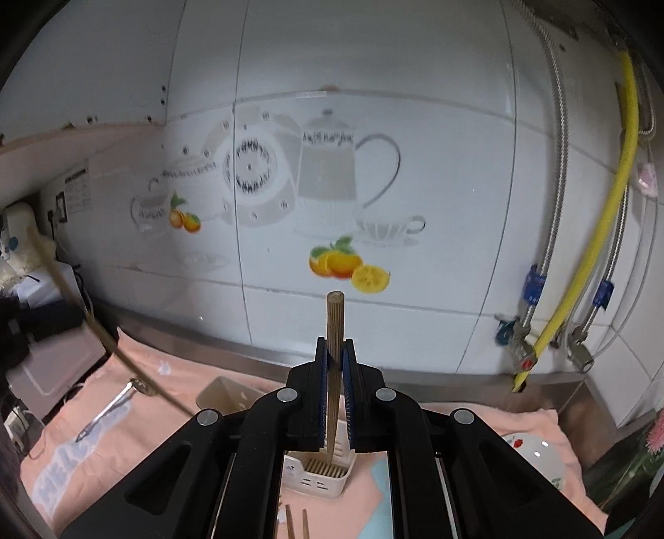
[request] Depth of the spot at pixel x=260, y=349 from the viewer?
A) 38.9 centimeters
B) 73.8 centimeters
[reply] A)
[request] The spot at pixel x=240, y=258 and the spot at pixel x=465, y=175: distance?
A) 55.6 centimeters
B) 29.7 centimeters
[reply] B)
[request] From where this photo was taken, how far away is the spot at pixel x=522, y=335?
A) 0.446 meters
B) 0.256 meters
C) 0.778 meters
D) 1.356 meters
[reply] B)
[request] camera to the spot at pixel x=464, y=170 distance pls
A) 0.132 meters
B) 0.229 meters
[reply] B)
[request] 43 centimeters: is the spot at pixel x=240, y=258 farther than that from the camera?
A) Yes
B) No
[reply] B)
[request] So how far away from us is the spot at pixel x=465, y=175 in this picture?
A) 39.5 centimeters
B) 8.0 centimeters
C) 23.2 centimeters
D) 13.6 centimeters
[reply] C)
